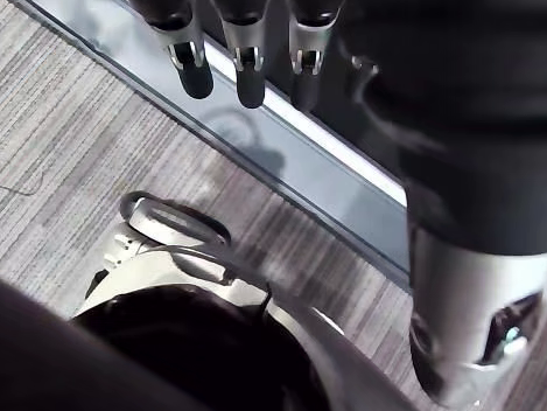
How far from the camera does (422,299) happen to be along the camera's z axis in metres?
0.094

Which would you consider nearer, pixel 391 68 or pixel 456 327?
pixel 391 68

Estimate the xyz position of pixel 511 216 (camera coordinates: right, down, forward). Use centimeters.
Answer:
(4.6, 0.2, 6.7)

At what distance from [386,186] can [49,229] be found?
524 mm

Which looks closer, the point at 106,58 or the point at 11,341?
the point at 11,341

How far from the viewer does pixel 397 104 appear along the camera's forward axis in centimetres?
6.6

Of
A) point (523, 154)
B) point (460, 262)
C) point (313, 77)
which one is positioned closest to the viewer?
point (523, 154)

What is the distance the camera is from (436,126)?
6.2cm

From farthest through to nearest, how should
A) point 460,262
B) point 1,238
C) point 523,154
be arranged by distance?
1. point 1,238
2. point 460,262
3. point 523,154

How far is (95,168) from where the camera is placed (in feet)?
1.938

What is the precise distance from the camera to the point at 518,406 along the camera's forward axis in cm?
65.5

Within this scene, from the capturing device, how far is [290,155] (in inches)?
19.31

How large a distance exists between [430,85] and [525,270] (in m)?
0.047

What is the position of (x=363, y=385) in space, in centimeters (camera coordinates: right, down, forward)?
(3.3, 6.6, 13.2)

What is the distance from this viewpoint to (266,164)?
489 mm

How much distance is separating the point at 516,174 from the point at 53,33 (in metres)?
0.717

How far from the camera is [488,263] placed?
0.250 ft

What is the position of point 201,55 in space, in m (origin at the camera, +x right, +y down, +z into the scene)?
(-0.032, -0.066, 0.155)

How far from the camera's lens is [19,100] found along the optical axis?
0.579 metres

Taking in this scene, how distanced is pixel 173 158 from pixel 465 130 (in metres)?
0.586

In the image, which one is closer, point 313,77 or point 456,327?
point 456,327

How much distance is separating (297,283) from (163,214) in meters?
0.255
